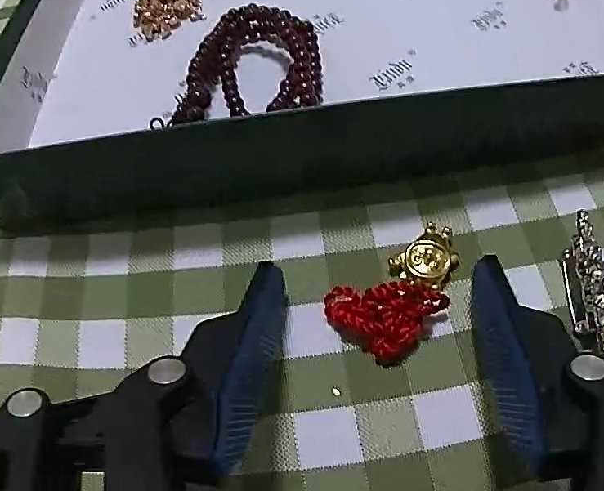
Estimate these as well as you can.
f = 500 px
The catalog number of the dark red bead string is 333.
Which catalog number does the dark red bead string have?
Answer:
Catalog number 333
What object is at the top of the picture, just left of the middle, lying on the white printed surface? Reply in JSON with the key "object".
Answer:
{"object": "dark red bead string"}
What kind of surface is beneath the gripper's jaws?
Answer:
It is a green and white checkered cloth.
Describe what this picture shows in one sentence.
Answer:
A gripper's two jaws are on either side of a gold charm with a red braided cord on a checkered cloth, with a dark-edged tray holding jewelry behind it.
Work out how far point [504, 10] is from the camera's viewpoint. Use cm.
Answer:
19
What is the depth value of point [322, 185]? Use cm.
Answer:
15
